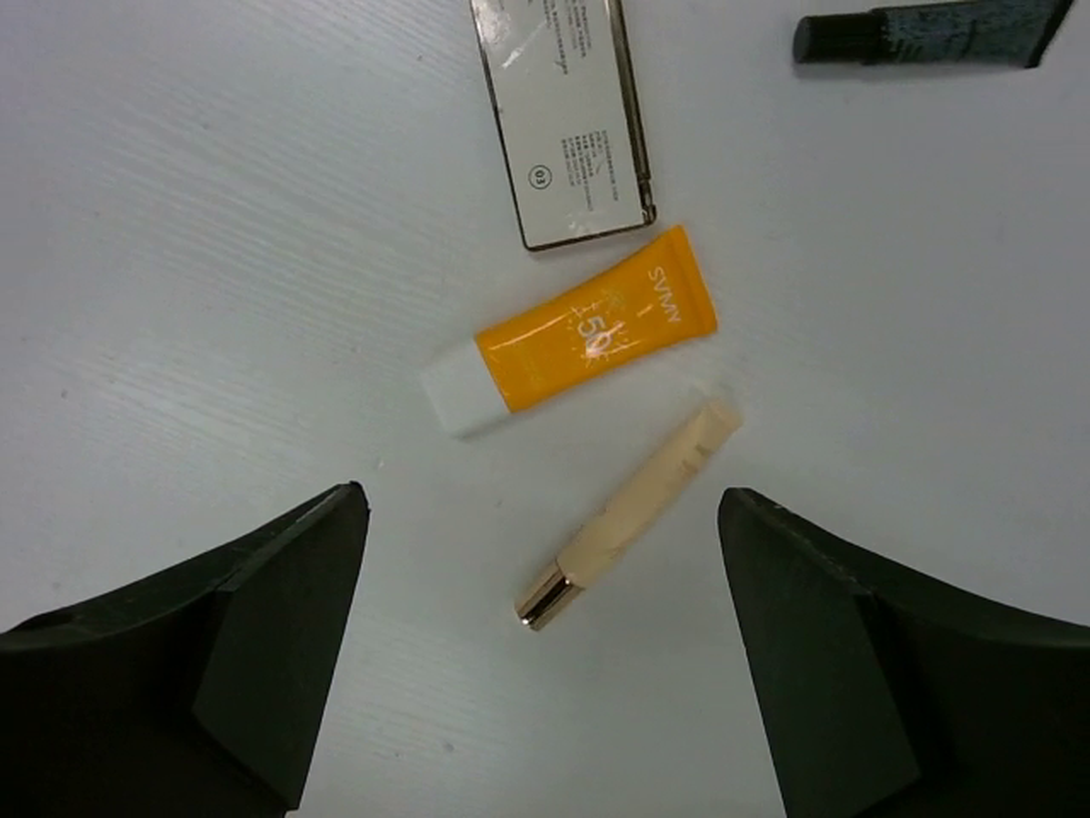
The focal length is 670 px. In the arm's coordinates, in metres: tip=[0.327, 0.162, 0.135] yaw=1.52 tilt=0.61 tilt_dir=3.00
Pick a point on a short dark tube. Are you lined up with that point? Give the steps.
Short dark tube: pixel (1009, 33)
Going straight down, the gripper lands at: (525, 389)
Offset right in the picture ~ 0.172 m
Offset up in the picture ~ 0.124 m
Picture right, in the arm's axes = (cos(yaw), sin(yaw)) = (cos(1.52), sin(1.52)) = (0.051, 0.999)
Picture up, in the arm's axes = (-sin(yaw), cos(yaw)) = (-0.999, 0.051)
Move = offset right * picture right + offset up * picture up = 0.172 * (0.051, 0.999) + 0.124 * (-0.999, 0.051) = (-0.115, 0.178) m
New position = tip + move = (0.327, 0.162) + (-0.115, 0.178) = (0.212, 0.340) m
Distance to move = sqrt((-0.115)**2 + 0.178**2) = 0.212 m
Lined up (within 0.02 m)? 0.212 >= 0.02, so no
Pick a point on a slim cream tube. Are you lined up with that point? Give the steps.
Slim cream tube: pixel (603, 541)
Going straight down, the gripper lands at: (525, 389)
Offset right in the picture ~ 0.031 m
Offset up in the picture ~ -0.067 m
Picture right, in the arm's axes = (cos(yaw), sin(yaw)) = (cos(1.52), sin(1.52)) = (0.051, 0.999)
Picture up, in the arm's axes = (-sin(yaw), cos(yaw)) = (-0.999, 0.051)
Move = offset right * picture right + offset up * picture up = 0.031 * (0.051, 0.999) + (-0.067) * (-0.999, 0.051) = (0.069, 0.028) m
New position = tip + move = (0.327, 0.162) + (0.069, 0.028) = (0.396, 0.190) m
Distance to move = sqrt(0.069**2 + 0.028**2) = 0.074 m
Lined up (within 0.02 m)? 0.074 >= 0.02, so no
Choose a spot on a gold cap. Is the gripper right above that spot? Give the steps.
Gold cap: pixel (550, 595)
Going straight down, the gripper lands at: (525, 389)
Offset right in the picture ~ 0.009 m
Offset up in the picture ~ -0.092 m
Picture right, in the arm's axes = (cos(yaw), sin(yaw)) = (cos(1.52), sin(1.52)) = (0.051, 0.999)
Picture up, in the arm's axes = (-sin(yaw), cos(yaw)) = (-0.999, 0.051)
Move = offset right * picture right + offset up * picture up = 0.009 * (0.051, 0.999) + (-0.092) * (-0.999, 0.051) = (0.092, 0.004) m
New position = tip + move = (0.327, 0.162) + (0.092, 0.004) = (0.419, 0.166) m
Distance to move = sqrt(0.092**2 + 0.004**2) = 0.092 m
Lined up (within 0.02 m)? 0.092 >= 0.02, so no
